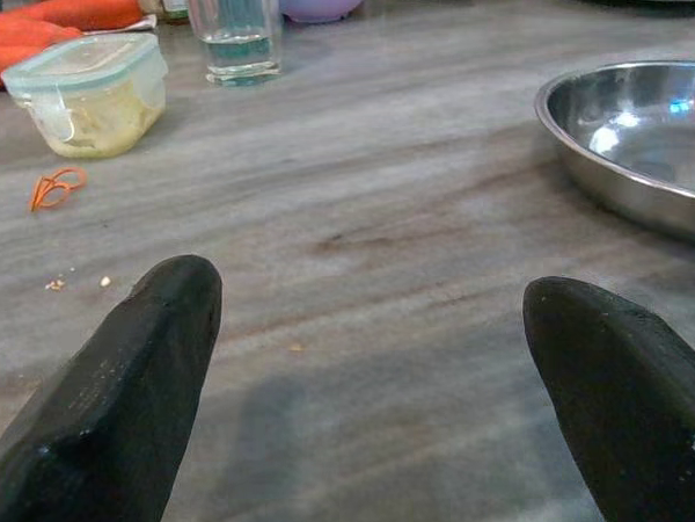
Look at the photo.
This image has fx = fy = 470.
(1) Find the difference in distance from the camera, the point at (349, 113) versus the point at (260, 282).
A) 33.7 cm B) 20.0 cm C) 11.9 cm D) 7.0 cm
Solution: C) 11.9 cm
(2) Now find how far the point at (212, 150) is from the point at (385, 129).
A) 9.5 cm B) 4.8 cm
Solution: A) 9.5 cm
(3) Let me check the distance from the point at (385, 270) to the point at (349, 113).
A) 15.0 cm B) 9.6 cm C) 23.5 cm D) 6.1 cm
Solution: A) 15.0 cm
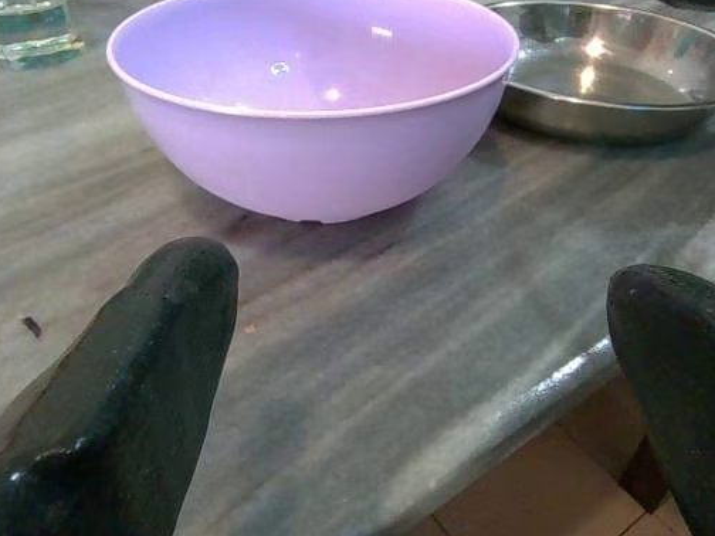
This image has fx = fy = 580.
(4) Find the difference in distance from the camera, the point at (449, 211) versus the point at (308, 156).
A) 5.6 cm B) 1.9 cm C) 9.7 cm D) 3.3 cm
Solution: A) 5.6 cm
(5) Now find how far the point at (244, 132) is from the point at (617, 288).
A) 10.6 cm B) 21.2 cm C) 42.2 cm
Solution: A) 10.6 cm
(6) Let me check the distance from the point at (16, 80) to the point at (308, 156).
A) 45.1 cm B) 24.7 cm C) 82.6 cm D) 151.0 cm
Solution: B) 24.7 cm
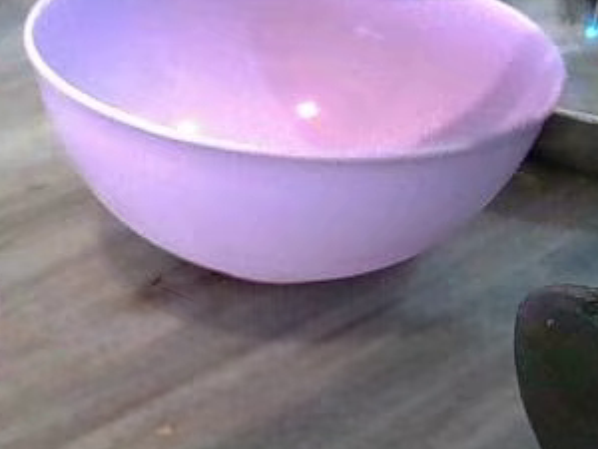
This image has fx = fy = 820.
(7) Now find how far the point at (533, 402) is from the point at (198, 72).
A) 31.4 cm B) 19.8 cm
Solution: B) 19.8 cm
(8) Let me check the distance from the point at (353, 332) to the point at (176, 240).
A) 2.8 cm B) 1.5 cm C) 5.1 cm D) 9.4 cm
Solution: C) 5.1 cm
